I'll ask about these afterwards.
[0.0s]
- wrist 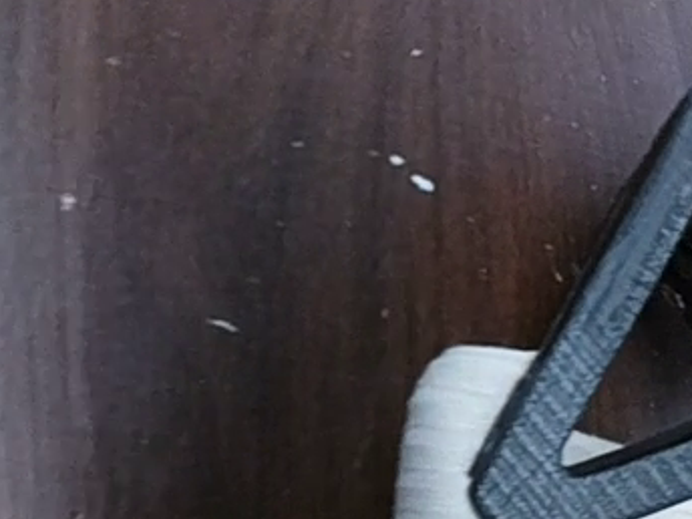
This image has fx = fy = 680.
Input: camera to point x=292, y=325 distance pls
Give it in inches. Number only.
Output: 4.7
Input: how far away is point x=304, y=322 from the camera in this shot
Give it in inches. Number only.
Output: 4.7
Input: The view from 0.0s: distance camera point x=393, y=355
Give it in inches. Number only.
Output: 4.9
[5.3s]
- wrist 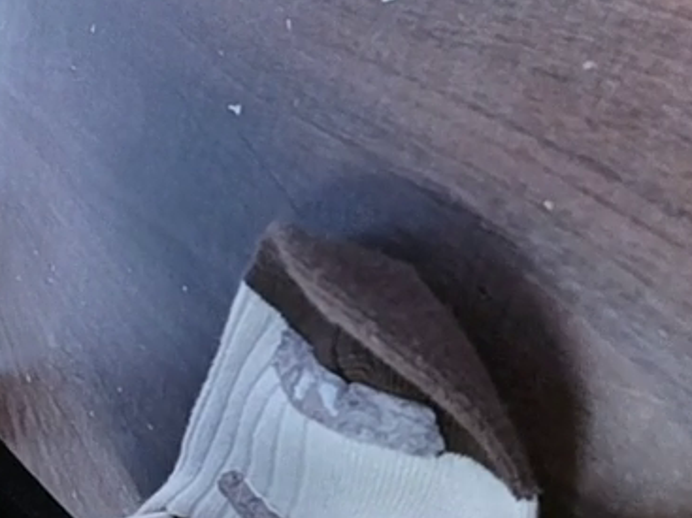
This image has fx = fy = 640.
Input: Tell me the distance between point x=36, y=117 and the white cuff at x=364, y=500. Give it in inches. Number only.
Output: 9.8
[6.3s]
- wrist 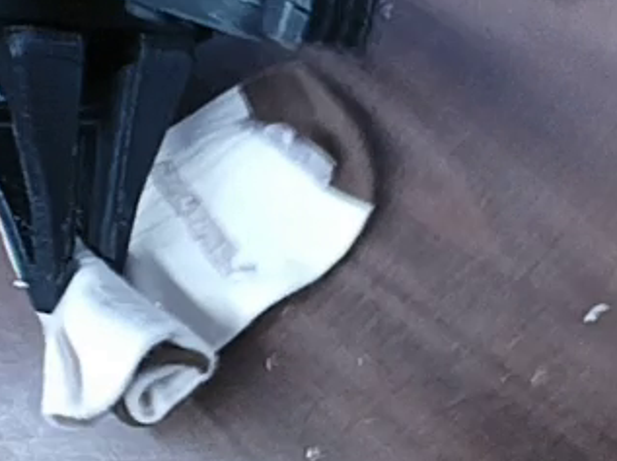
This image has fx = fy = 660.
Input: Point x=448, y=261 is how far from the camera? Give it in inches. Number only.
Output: 7.3
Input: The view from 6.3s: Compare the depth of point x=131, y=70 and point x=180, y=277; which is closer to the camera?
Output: point x=131, y=70
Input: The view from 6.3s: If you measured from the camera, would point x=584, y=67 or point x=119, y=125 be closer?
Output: point x=119, y=125
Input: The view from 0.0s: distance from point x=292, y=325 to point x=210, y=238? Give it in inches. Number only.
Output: 0.8
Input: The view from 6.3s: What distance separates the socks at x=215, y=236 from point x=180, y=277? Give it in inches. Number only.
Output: 0.7
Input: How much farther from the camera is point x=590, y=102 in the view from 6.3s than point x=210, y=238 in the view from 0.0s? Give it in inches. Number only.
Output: 3.2
